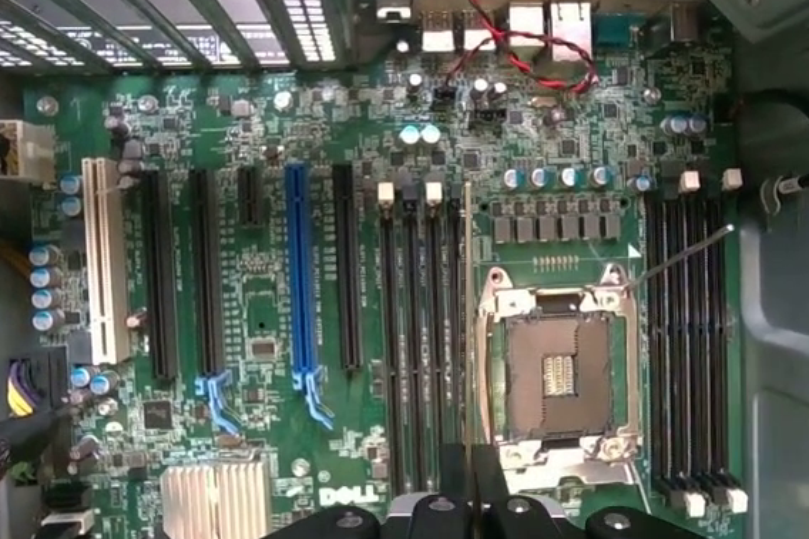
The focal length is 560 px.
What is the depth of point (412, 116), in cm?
25.6
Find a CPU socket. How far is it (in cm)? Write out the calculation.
Position in the image: (556, 364)
Edges: (554, 289), (562, 479)
Apparent size = √((562 − 554)² + (479 − 289)²) = 190 px
Actual size ≈ 8.7 cm
Distance = focal length × actual size ÷ apparent size = 560 × 8.7 ÷ 190 = 25.6 cm
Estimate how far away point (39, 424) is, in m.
0.192
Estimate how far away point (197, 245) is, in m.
0.247
